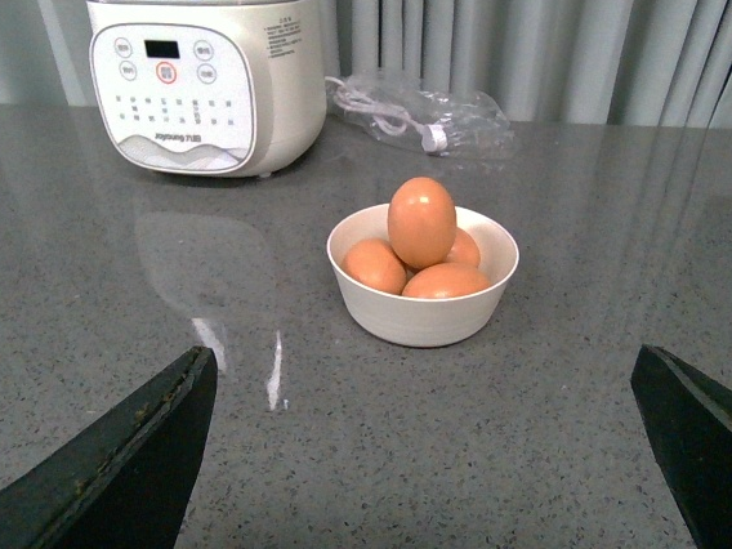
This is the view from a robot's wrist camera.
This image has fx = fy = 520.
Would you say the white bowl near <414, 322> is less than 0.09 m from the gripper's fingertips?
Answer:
no
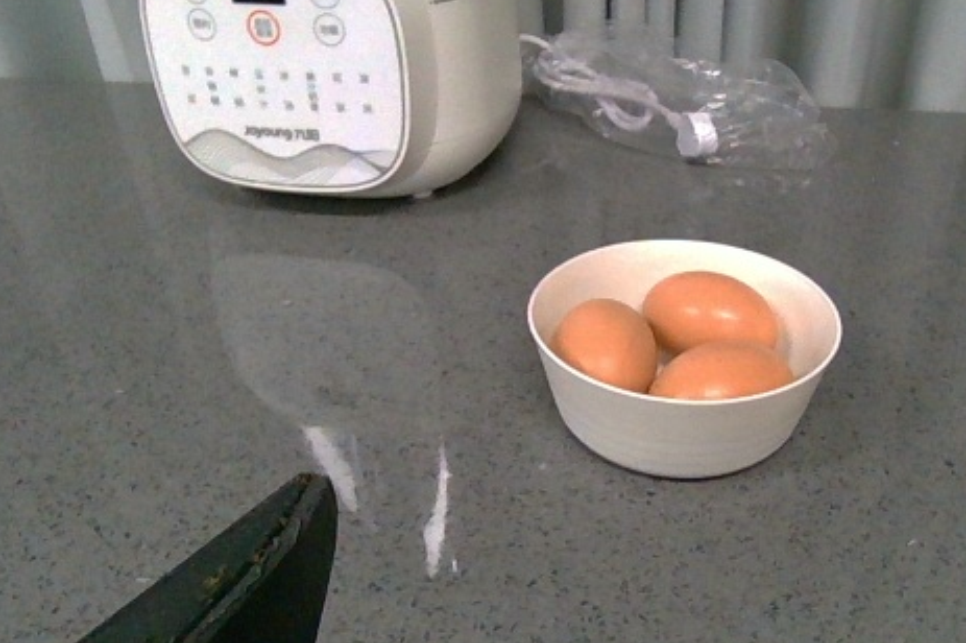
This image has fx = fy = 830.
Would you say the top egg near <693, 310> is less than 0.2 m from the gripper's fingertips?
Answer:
no
